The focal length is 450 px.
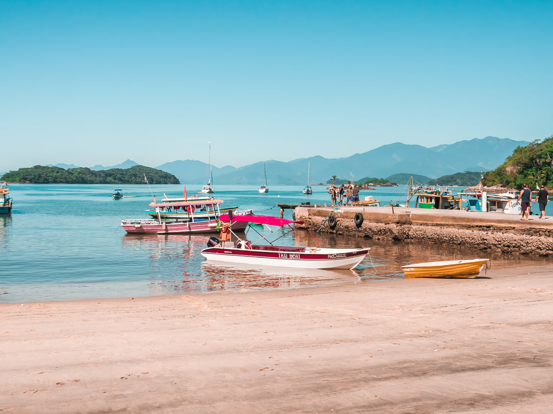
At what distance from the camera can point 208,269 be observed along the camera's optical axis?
2150cm

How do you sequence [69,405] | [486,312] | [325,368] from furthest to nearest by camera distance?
[486,312] > [325,368] > [69,405]

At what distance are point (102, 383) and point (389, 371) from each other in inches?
156

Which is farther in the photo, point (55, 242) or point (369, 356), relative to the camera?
point (55, 242)

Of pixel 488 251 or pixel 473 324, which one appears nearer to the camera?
pixel 473 324

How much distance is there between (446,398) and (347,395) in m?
1.19

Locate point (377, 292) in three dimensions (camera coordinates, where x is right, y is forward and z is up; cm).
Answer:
(308, 1366, -262)

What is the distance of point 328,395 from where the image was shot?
18.3 ft

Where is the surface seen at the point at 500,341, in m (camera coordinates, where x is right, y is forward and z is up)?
(3.97, 7.85, -2.38)

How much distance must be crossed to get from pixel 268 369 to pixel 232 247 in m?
15.6

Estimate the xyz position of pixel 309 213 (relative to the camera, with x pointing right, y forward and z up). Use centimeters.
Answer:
(312, 4195, -61)

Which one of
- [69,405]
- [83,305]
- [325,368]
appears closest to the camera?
[69,405]

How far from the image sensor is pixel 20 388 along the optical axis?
6024 mm

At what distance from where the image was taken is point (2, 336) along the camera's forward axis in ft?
28.6

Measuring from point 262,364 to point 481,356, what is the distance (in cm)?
342

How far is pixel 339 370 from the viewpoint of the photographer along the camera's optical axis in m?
6.48

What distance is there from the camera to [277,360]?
6993 mm

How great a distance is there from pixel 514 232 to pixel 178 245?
21538mm

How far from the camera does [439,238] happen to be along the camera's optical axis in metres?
28.7

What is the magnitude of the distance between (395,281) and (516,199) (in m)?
28.8

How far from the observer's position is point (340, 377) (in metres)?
6.19

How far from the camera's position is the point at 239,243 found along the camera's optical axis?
21.9 m

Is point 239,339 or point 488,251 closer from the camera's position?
point 239,339
